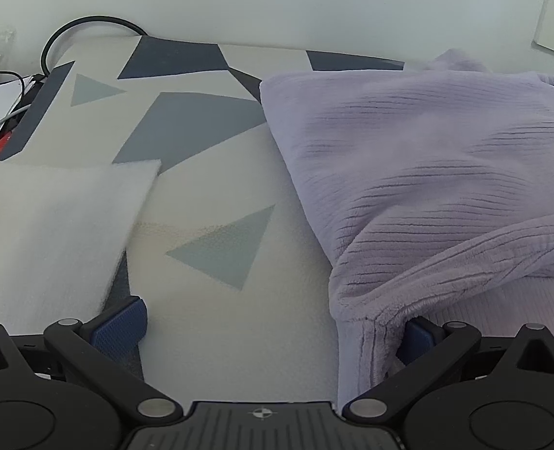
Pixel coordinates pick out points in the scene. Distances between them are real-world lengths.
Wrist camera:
[request] What's the distance between the spot at pixel (x=247, y=38) and the spot at pixel (x=509, y=8)?
[reply] 31 centimeters
[request] Find which of the spot at pixel (x=509, y=8) and the spot at pixel (x=412, y=246) lies farther from the camera.
[reply] the spot at pixel (x=509, y=8)
[request] Compare the depth of the spot at pixel (x=119, y=72) and the spot at pixel (x=210, y=299). Which is farther?
[reply] the spot at pixel (x=119, y=72)
[request] How far does the spot at pixel (x=269, y=377) lie from the point of view of this shot?
[reply] 14 centimeters
[request] I need to know which of the spot at pixel (x=247, y=38) and the spot at pixel (x=12, y=166) is farther from the camera.
[reply] the spot at pixel (x=247, y=38)
[request] Any idea how far the spot at pixel (x=269, y=377) is from the spot at pixel (x=12, y=166)?
[reply] 23 centimeters
[request] For the log: distance between the spot at pixel (x=210, y=299) and the spot at pixel (x=412, y=246)?
[reply] 9 centimeters
